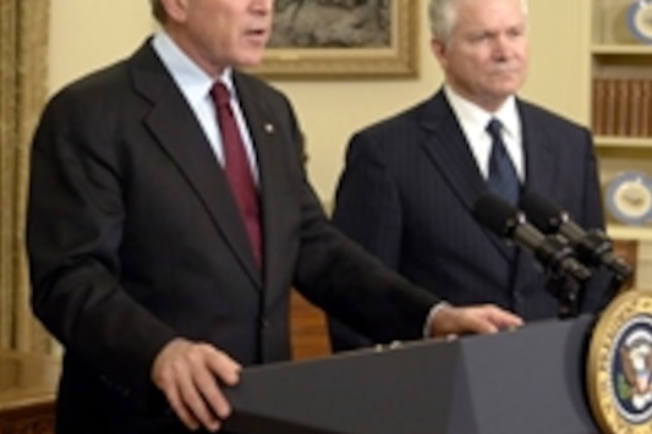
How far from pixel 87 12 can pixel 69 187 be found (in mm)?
4587

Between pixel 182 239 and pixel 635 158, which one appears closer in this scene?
pixel 182 239

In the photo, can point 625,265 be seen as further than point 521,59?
No

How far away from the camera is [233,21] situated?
2240 mm

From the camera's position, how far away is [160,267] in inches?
87.2

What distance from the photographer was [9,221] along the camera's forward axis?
6.56 m

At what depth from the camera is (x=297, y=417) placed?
70.1 inches

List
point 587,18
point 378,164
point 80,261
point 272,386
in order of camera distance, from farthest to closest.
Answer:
1. point 587,18
2. point 378,164
3. point 80,261
4. point 272,386

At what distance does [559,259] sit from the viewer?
1.90m

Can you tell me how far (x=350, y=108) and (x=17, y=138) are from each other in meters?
1.40

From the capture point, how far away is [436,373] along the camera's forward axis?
1.63m

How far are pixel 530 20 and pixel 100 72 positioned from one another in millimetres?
4213

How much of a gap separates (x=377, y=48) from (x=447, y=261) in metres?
3.66

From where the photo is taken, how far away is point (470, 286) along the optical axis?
2.93m

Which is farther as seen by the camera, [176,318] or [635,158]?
[635,158]

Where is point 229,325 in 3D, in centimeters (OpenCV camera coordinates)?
(-14, 15, 224)

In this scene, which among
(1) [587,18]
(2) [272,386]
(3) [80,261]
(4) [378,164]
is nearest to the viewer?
(2) [272,386]

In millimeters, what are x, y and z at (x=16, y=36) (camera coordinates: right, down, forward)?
(-1295, -759, 6518)

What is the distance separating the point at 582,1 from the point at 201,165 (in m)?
4.29

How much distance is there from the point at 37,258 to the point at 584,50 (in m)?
4.40

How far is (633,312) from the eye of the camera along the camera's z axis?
1762 mm

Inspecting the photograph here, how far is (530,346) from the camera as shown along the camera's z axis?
1.68m

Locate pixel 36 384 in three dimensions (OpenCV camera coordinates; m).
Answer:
(-0.70, 0.41, 3.80)
